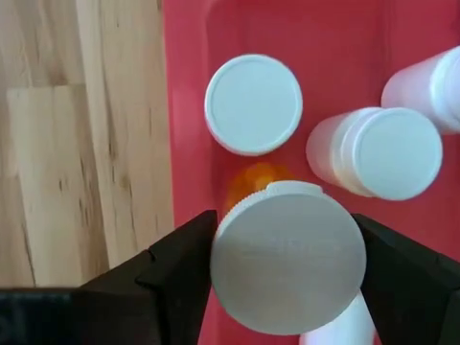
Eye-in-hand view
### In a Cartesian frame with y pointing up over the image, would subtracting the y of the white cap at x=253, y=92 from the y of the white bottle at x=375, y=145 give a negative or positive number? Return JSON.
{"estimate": "negative"}

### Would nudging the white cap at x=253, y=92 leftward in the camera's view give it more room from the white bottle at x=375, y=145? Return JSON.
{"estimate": "yes"}

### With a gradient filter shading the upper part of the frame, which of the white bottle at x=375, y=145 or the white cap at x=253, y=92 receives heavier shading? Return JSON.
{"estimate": "the white cap"}

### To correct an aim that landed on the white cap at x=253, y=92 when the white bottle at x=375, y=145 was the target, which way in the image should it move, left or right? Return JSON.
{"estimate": "right"}

